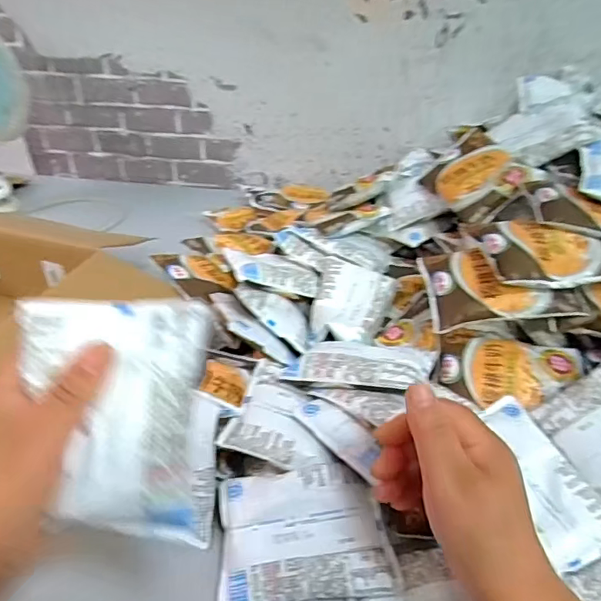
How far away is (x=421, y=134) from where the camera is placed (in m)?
0.851

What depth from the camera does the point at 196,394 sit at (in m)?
0.402

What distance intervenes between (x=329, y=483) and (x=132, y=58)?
2.689 ft

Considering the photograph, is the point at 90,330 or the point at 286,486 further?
the point at 286,486

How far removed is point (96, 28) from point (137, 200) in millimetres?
348

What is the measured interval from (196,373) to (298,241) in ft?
1.201

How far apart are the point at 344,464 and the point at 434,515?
11.0cm

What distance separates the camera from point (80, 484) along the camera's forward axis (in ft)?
0.861

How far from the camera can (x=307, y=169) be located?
3.073ft

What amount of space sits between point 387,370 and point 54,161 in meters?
0.919

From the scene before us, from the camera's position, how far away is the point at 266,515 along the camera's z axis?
38.8cm

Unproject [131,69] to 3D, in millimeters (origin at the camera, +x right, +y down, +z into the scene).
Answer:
(-300, -409, 902)

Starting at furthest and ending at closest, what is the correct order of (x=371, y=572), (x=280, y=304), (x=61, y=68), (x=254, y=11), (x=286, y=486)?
(x=61, y=68) > (x=254, y=11) > (x=280, y=304) > (x=286, y=486) > (x=371, y=572)

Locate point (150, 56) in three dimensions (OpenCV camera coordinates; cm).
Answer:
(-25.9, -42.2, 88.1)

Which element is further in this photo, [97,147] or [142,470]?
[97,147]

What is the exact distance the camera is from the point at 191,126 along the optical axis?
936 millimetres

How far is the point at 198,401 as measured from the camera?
0.399 m

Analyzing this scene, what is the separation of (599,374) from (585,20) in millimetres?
585

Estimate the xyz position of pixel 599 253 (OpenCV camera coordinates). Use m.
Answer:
(0.268, -0.042, 0.456)

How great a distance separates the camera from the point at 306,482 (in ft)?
1.286

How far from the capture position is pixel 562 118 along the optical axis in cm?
59.3

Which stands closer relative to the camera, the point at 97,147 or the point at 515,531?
the point at 515,531

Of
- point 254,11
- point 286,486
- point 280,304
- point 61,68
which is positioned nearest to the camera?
point 286,486
